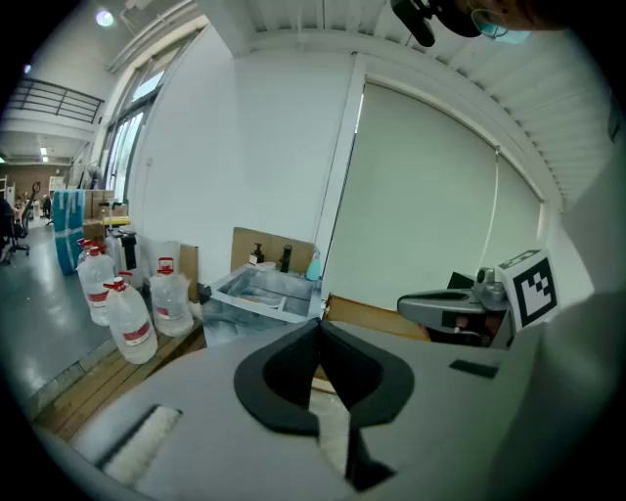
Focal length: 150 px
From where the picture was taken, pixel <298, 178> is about 91.4 cm away.
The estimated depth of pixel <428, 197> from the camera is 103.4 cm.
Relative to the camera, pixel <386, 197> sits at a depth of 107.0 cm.
